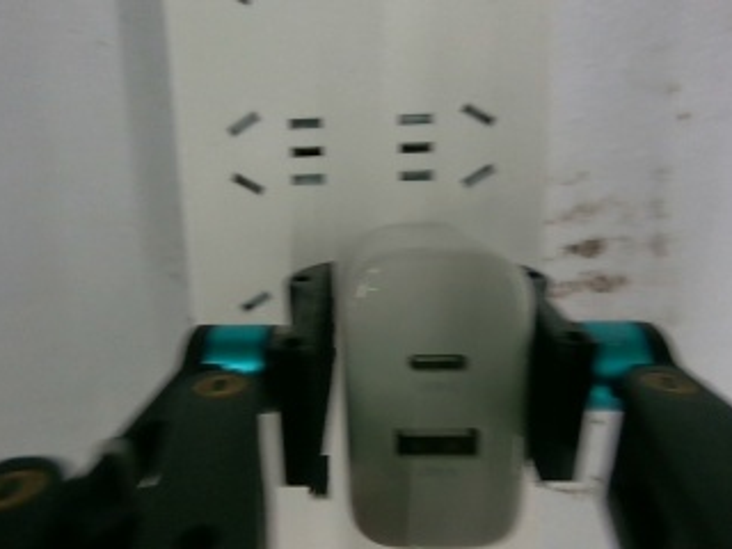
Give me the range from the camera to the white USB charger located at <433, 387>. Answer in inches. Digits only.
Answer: 3.3
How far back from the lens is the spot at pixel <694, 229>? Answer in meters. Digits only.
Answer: 0.144
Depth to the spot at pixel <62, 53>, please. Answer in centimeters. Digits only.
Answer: 13.8
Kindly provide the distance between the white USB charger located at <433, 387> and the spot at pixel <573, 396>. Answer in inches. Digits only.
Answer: 0.8
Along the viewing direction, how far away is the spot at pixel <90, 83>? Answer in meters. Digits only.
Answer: 0.139
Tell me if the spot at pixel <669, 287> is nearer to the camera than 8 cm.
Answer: No.
